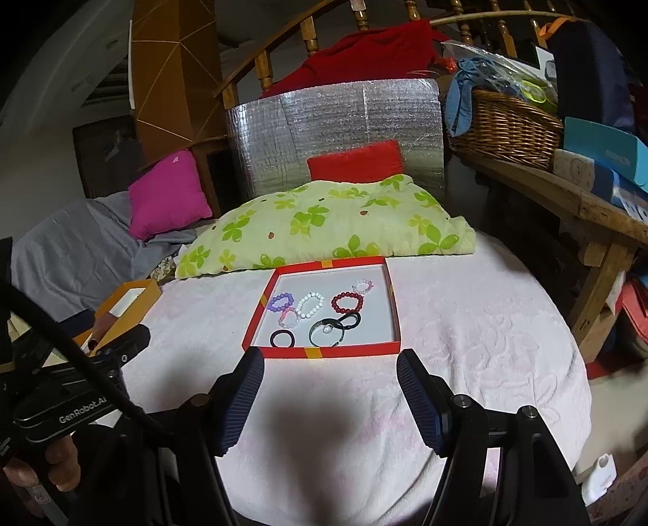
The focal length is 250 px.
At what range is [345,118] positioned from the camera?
3.013 feet

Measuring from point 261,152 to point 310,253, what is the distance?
2.539 ft

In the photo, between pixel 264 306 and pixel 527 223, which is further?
pixel 527 223

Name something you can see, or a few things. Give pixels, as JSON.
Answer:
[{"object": "blue box", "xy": [604, 151]}]

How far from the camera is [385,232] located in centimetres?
59.9

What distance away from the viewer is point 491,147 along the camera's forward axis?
53.6 centimetres

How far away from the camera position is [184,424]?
0.209ft

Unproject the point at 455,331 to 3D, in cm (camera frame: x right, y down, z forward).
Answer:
(22.5, 8.3, 39.3)

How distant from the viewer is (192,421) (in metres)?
0.066

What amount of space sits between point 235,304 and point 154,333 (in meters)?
0.239

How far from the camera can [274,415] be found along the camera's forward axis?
32.0cm

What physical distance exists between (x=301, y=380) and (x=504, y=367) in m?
0.330

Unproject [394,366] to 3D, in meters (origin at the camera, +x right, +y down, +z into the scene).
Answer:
(0.102, 0.126, 0.359)

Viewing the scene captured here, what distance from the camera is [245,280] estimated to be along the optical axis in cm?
64.8

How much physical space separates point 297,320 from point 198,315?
265mm

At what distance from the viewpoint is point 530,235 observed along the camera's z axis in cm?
75.0

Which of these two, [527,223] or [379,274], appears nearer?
[379,274]

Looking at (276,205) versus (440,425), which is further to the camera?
(276,205)
